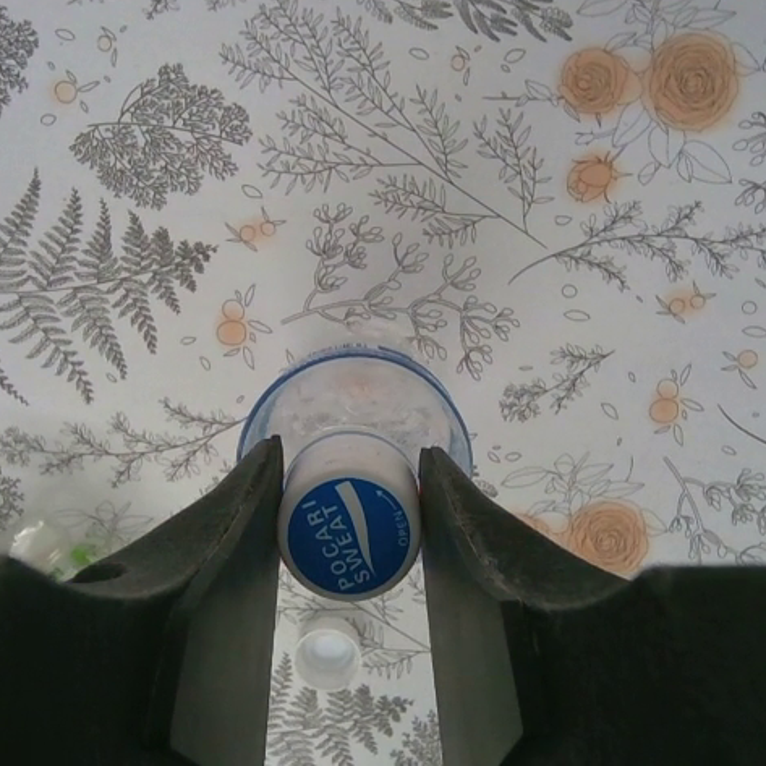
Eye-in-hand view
Measure the width of the small round white cap from the image. Measure in centimetres. Reply in plain English. -> Somewhere near 3.1 cm.
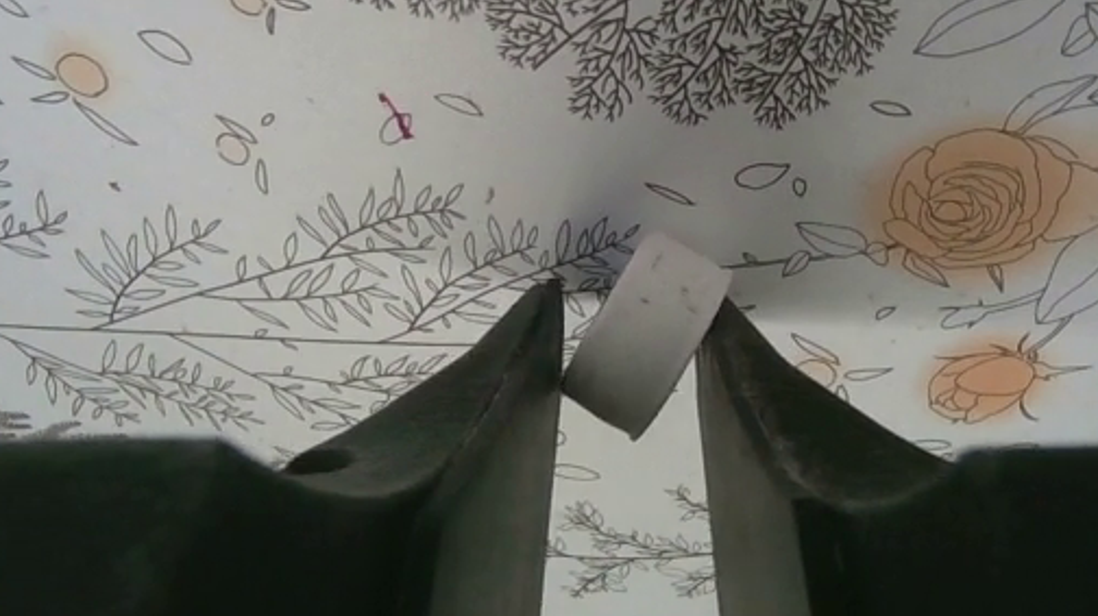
Measure the width of the small white cap from the image. Measure in centimetres. Reply in plain English. -> Somewhere near 1.5 cm.
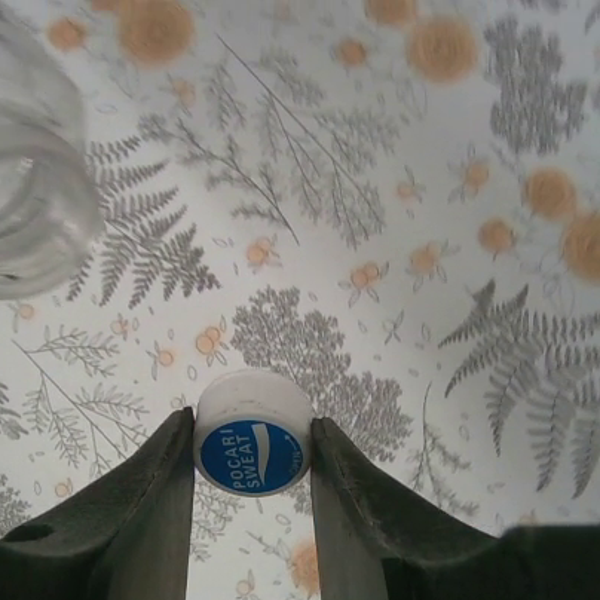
Measure the width of the white bottle cap from the image. Measure in centimetres. Reply in plain English. -> Somewhere near 2.7 cm.
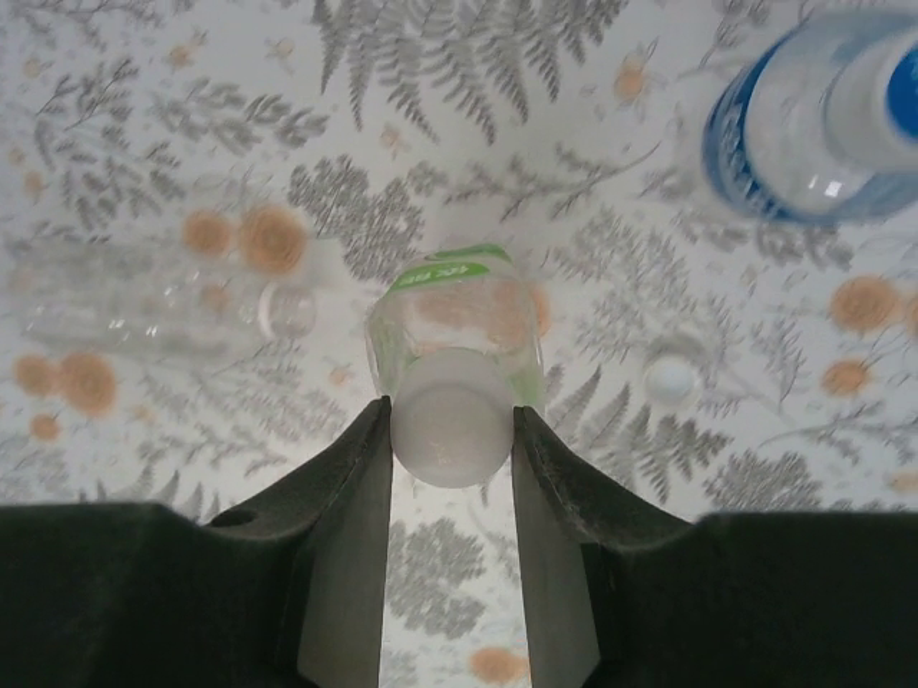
Measure the width of the loose cap at pixel [669, 379] from the image. Measure in centimetres. Reply in plain English. -> Somewhere near 3.0 cm.
